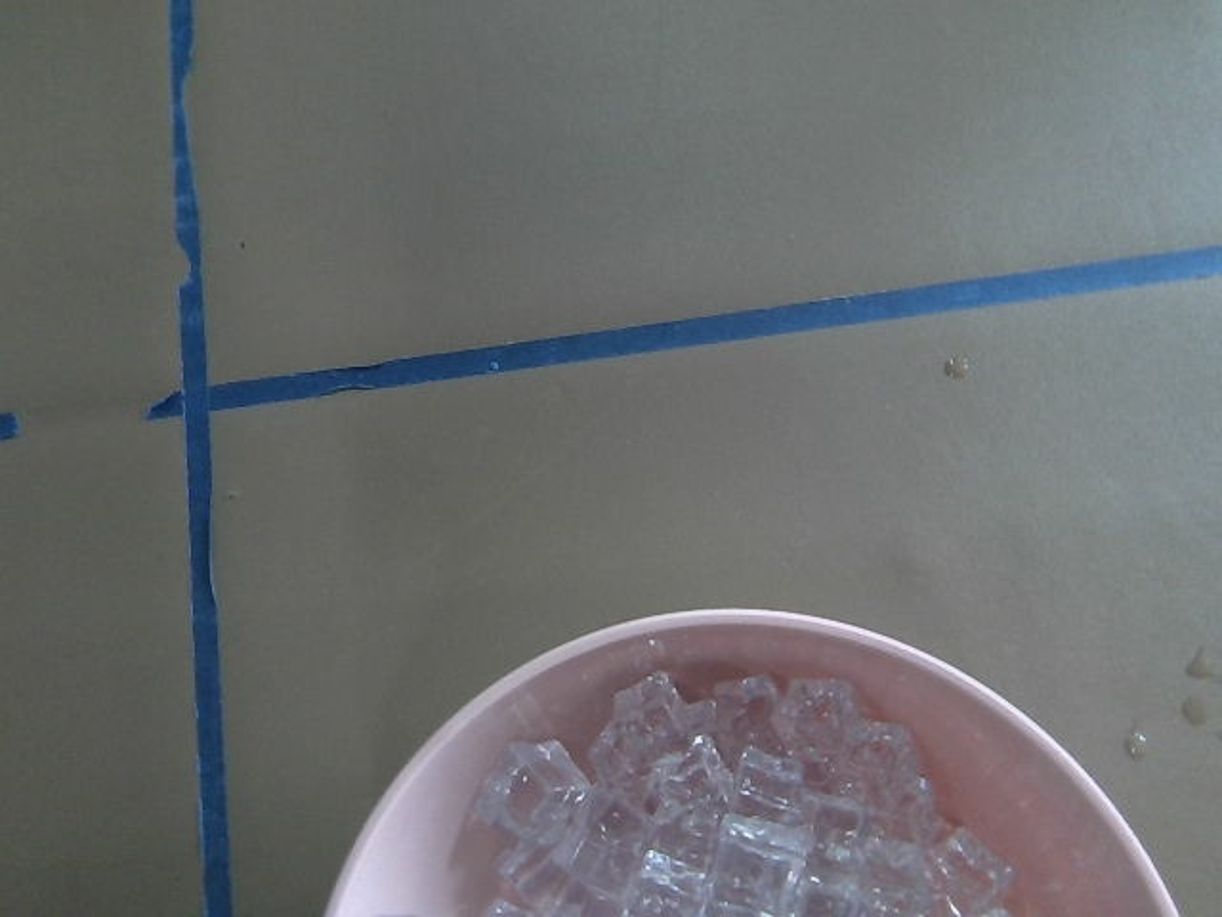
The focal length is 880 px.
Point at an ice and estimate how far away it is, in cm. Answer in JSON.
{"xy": [760, 854], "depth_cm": 25.1}
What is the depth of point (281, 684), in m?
0.32
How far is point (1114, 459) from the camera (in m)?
0.30
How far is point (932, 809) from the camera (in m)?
0.26
